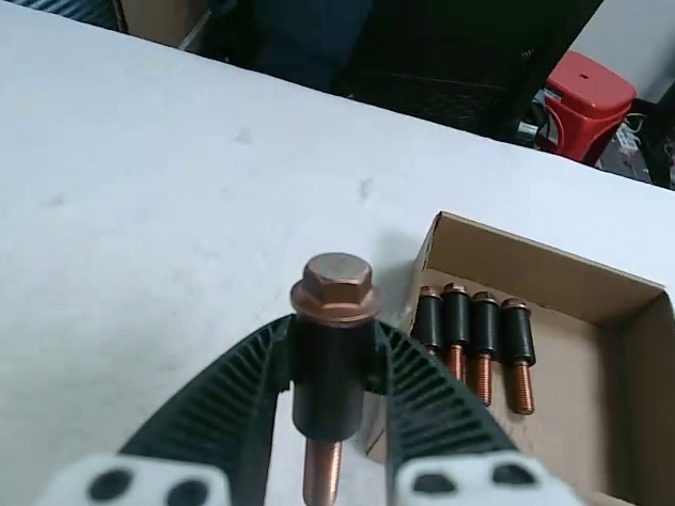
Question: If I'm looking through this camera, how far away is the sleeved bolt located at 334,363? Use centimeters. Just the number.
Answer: 12.0

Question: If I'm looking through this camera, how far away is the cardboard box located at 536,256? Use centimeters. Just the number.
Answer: 31.5

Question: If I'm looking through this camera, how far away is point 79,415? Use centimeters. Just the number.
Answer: 24.0

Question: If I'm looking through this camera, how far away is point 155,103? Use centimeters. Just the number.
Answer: 41.1

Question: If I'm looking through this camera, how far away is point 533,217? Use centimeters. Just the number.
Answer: 40.0

